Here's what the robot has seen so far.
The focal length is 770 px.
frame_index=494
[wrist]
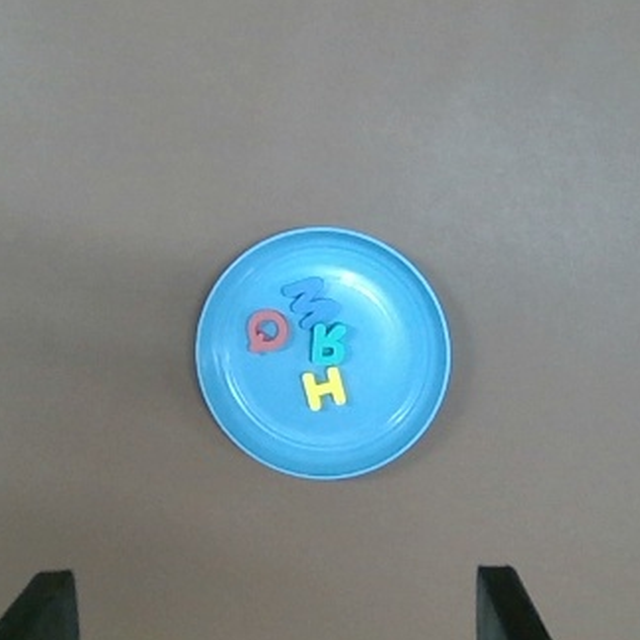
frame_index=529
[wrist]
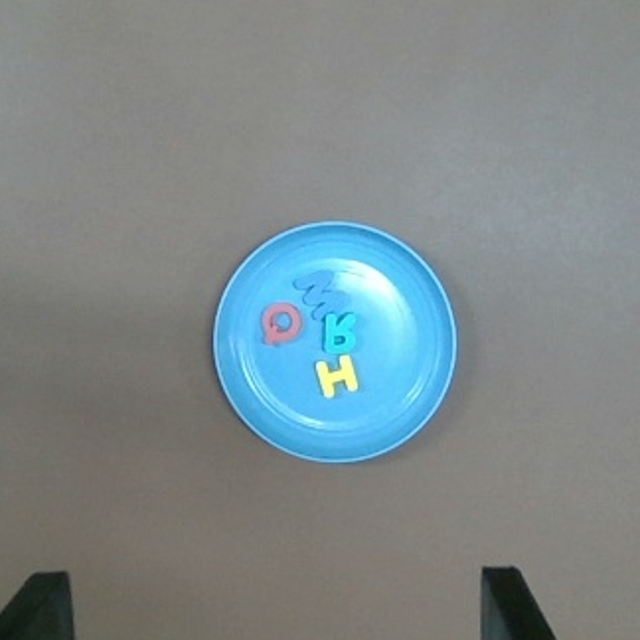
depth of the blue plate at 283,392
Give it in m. 0.644 m.
